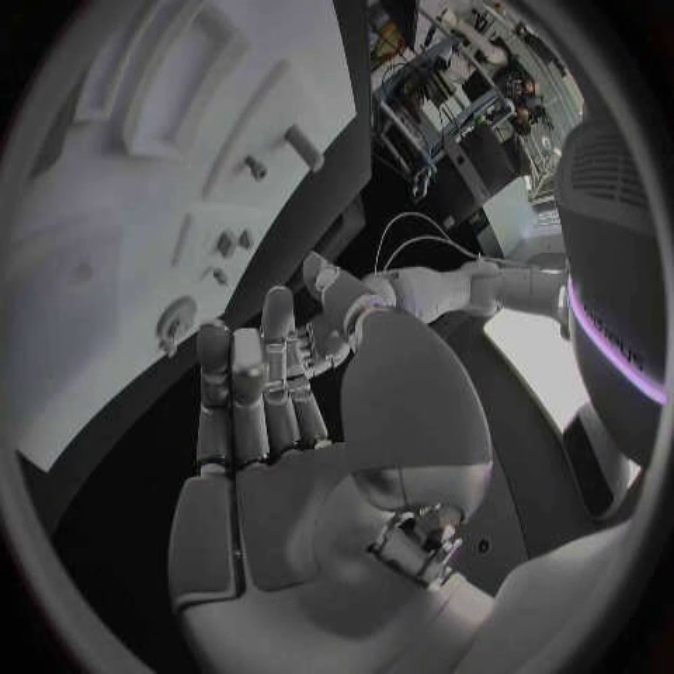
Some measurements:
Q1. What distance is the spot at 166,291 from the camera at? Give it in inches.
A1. About 6.1 in.

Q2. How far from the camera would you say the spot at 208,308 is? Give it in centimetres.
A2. About 28.1 cm.

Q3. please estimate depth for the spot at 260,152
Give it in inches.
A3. About 5.2 in.

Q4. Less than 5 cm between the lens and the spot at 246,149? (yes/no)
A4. No.

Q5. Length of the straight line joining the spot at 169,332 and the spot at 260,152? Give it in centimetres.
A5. About 20.1 cm.

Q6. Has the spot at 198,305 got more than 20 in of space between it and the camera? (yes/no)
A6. No.

